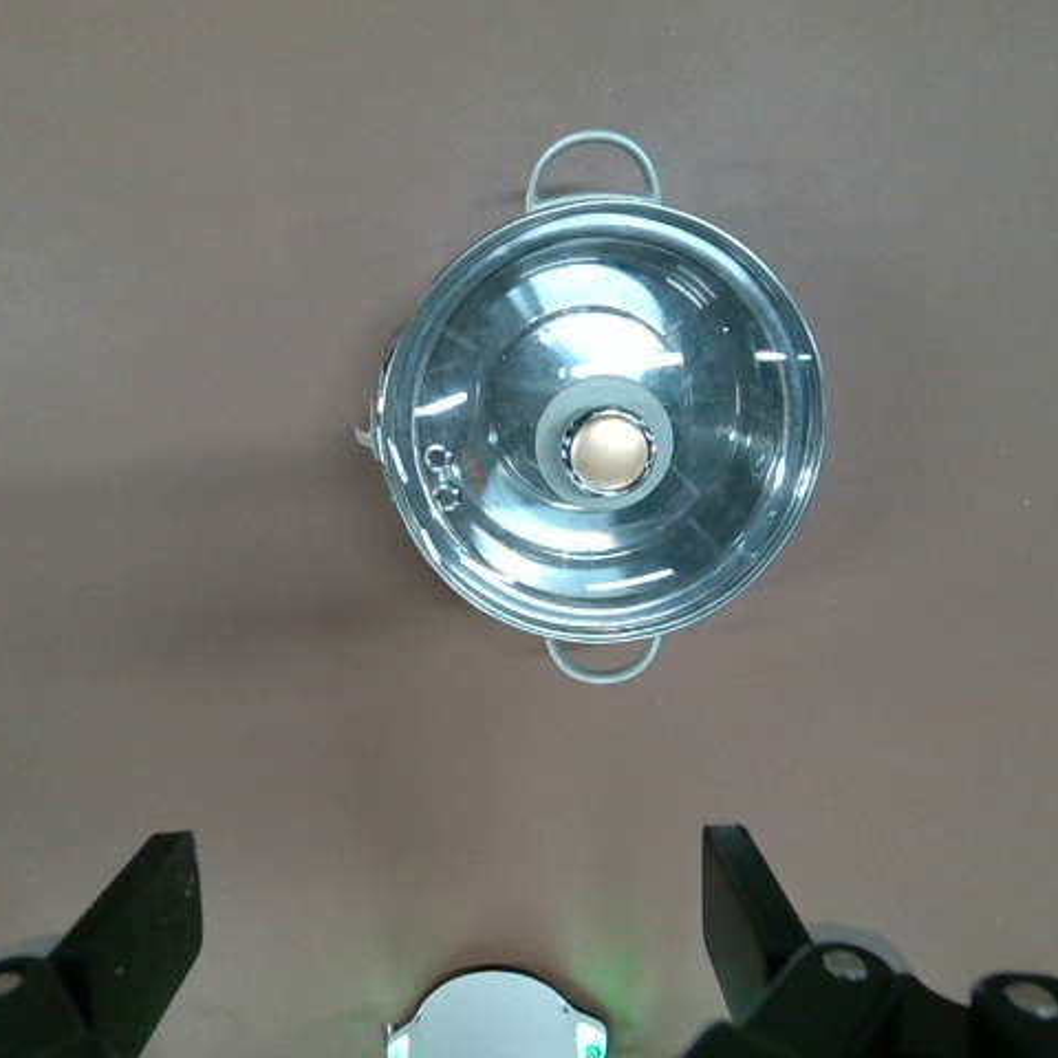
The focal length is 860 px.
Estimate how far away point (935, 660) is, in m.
0.619
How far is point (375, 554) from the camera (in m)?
0.613
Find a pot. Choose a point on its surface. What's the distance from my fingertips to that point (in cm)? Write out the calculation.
Where the fingertips would meet: pixel (452, 842), depth ≈ 16.4 cm
Pot: pixel (598, 413), depth ≈ 41.0 cm
Ahead = object depth - fingertip depth = 41.0 - 16.4 = 24.6 cm
Right of the fingertips ≈ 5.4 cm
Down from the fingertips ≈ -11.7 cm
Total distance = sqrt(ahead^2 + right^2 + down^2) = sqrt(24.6^2 + 5.4^2 + (-11.7)^2) = 27.8 cm
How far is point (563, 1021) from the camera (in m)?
0.700
